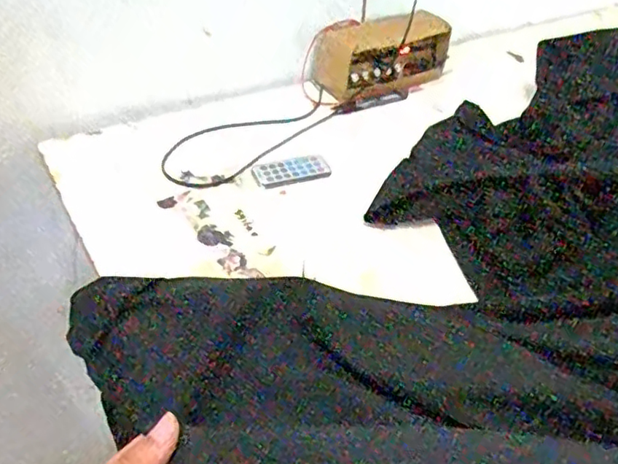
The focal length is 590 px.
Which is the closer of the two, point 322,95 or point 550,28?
point 322,95

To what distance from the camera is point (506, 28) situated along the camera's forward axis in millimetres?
981

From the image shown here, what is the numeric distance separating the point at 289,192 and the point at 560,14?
2.335 feet

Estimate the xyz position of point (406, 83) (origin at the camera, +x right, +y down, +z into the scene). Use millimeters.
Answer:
(134, -204, 809)

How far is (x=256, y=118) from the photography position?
0.748 meters

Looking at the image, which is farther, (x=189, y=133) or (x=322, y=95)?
(x=322, y=95)

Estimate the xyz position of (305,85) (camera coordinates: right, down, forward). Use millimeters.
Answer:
(-4, -198, 797)

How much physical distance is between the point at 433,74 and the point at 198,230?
437 millimetres

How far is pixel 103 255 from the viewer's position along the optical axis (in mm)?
547

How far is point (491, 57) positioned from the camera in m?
0.893

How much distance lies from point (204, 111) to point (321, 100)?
0.521 ft

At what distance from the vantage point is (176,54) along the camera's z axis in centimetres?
72.4

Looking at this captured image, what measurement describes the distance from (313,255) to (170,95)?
327mm

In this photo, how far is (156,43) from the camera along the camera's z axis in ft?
2.256

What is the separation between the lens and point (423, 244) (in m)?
0.582

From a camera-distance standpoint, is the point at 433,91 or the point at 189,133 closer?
the point at 189,133

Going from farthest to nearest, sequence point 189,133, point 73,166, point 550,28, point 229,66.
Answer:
point 550,28
point 229,66
point 189,133
point 73,166

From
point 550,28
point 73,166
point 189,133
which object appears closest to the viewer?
point 73,166

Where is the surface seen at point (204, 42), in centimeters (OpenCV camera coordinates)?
(-13.2, -23.9, 74.2)

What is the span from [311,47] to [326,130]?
13.9 centimetres

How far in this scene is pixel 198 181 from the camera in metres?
0.645

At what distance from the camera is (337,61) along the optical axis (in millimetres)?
796

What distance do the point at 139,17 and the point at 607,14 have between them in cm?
83.5
